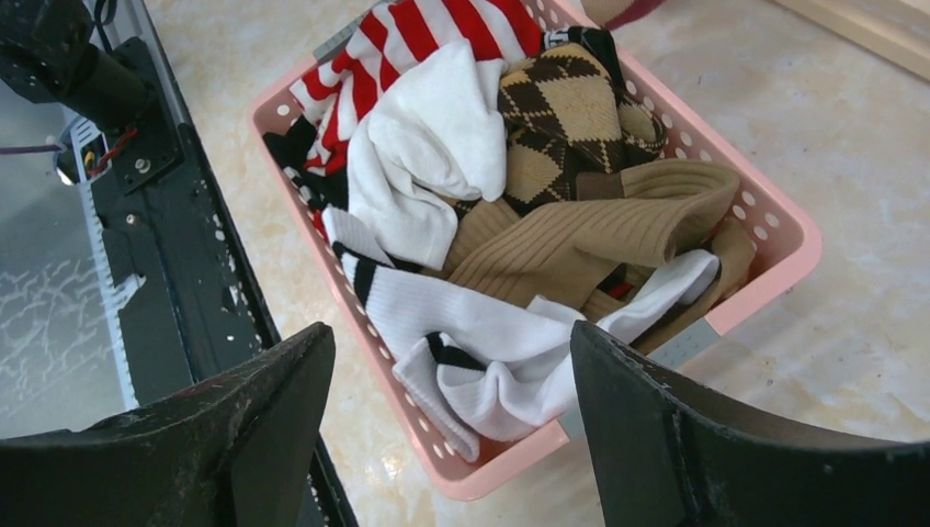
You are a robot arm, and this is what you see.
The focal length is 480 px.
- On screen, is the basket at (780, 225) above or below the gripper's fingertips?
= above
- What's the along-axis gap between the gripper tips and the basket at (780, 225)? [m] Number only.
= 0.074
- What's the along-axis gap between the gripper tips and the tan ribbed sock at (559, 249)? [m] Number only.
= 0.086
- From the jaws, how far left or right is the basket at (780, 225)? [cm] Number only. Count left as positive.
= -15.0
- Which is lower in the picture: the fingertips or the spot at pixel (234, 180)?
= the fingertips
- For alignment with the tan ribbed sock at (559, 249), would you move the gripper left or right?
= right
